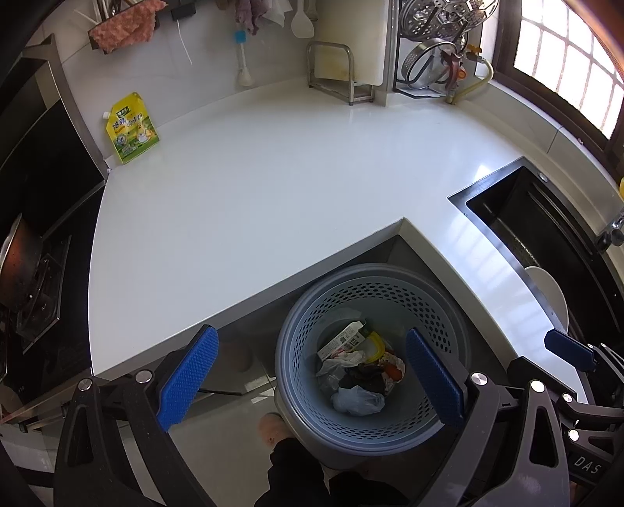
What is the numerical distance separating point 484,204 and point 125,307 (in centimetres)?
64.6

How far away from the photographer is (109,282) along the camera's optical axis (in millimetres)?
268

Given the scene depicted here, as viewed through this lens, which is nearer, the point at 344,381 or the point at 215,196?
the point at 215,196

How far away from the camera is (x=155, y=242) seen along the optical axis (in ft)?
0.99

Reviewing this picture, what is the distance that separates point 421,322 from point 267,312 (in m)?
0.26

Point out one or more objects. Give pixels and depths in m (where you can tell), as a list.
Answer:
- dish rack (436, 42)
- carton (341, 339): 0.476 m
- yellow-green spouted pouch (132, 129): 0.428 m
- grey perforated waste basket (300, 332): 0.339 m
- white counter (242, 203): 0.330 m
- clear plastic bag (357, 401)

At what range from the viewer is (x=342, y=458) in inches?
15.14

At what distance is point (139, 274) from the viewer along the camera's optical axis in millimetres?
274

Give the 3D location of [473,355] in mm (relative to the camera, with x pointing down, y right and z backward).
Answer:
(135, 230, -265)

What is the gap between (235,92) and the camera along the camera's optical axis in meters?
0.54

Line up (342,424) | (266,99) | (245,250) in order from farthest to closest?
(266,99) → (342,424) → (245,250)

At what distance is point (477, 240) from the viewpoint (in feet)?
0.91

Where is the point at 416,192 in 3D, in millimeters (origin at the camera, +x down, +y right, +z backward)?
(-103, 159, -328)

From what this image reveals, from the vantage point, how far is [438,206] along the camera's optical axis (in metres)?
0.31

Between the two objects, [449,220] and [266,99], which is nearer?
[449,220]

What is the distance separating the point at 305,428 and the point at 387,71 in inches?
29.19

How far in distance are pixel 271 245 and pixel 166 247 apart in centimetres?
15.9

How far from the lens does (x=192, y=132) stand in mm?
498
